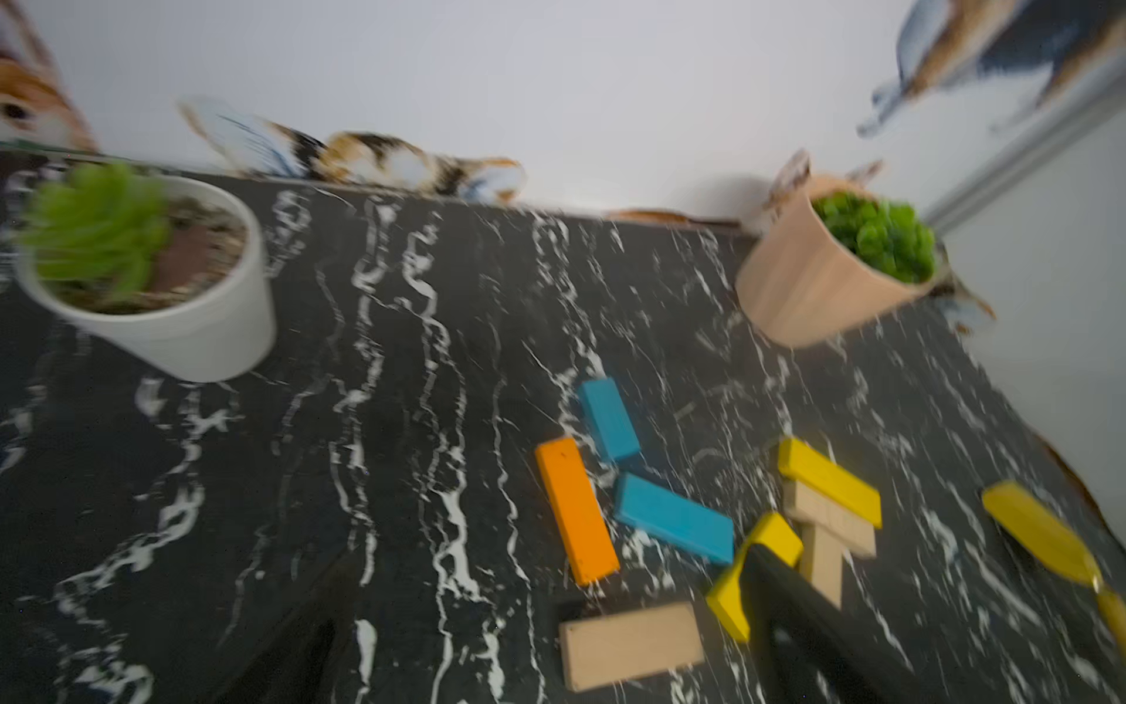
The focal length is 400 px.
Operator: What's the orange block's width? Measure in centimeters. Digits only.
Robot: 3.1
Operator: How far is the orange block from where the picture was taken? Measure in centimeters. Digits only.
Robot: 25.9
